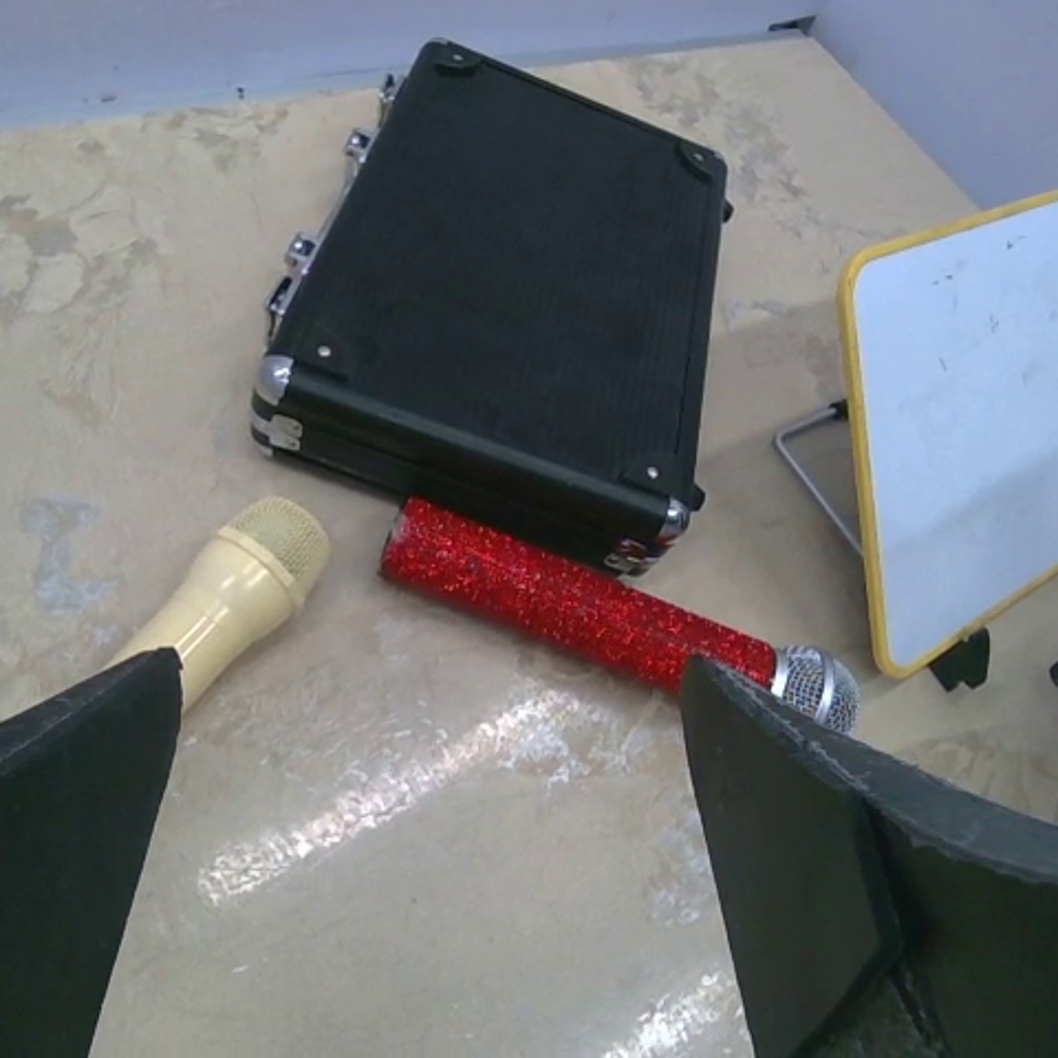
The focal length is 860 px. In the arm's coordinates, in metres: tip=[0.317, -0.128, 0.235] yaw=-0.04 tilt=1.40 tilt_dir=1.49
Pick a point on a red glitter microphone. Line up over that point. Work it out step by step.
Red glitter microphone: at (474, 567)
Going straight down, the gripper lands at: (320, 891)
Gap right in the image ≈ 0.053 m
Gap up in the image ≈ 0.129 m
Image right, in the arm's axes = (cos(yaw), sin(yaw)) = (cos(-0.04), sin(-0.04)) = (0.999, -0.040)
Image up, in the arm's axes = (-sin(yaw), cos(yaw)) = (0.040, 0.999)
Move = gap right × image right + gap up × image up = 0.053 × (0.999, -0.040) + 0.129 × (0.040, 0.999) = (0.058, 0.127) m
Target = tip + move = (0.317, -0.128) + (0.058, 0.127) = (0.375, -0.001) m
Length of the move = √(0.058² + 0.127²) = 0.140 m
Already lined up (within 0.02 m)? 0.140 ≥ 0.02, so no
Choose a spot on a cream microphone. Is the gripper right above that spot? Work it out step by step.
Cream microphone: at (250, 583)
Going straight down, the gripper lands at: (320, 891)
Gap right in the image ≈ -0.040 m
Gap up in the image ≈ 0.104 m
Image right, in the arm's axes = (cos(yaw), sin(yaw)) = (cos(-0.04), sin(-0.04)) = (0.999, -0.040)
Image up, in the arm's axes = (-sin(yaw), cos(yaw)) = (0.040, 0.999)
Move = gap right × image right + gap up × image up = -0.040 × (0.999, -0.040) + 0.104 × (0.040, 0.999) = (-0.036, 0.105) m
Target = tip + move = (0.317, -0.128) + (-0.036, 0.105) = (0.281, -0.023) m
Length of the move = √((-0.036)² + 0.105²) = 0.111 m
Lined up (within 0.02 m)? 0.111 ≥ 0.02, so no
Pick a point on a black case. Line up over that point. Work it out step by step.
Black case: at (490, 320)
Going straight down, the gripper lands at: (320, 891)
Gap right in the image ≈ 0.055 m
Gap up in the image ≈ 0.249 m
Image right, in the arm's axes = (cos(yaw), sin(yaw)) = (cos(-0.04), sin(-0.04)) = (0.999, -0.040)
Image up, in the arm's axes = (-sin(yaw), cos(yaw)) = (0.040, 0.999)
Move = gap right × image right + gap up × image up = 0.055 × (0.999, -0.040) + 0.249 × (0.040, 0.999) = (0.065, 0.247) m
Target = tip + move = (0.317, -0.128) + (0.065, 0.247) = (0.382, 0.119) m
Length of the move = √(0.065² + 0.247²) = 0.255 m
Already lined up (within 0.02 m)? 0.255 ≥ 0.02, so no
